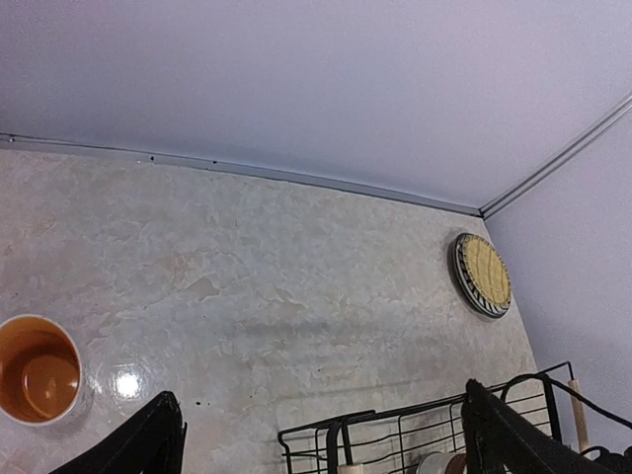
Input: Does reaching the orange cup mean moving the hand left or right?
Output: Left
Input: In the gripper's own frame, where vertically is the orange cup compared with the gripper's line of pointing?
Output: Down: 17 centimeters
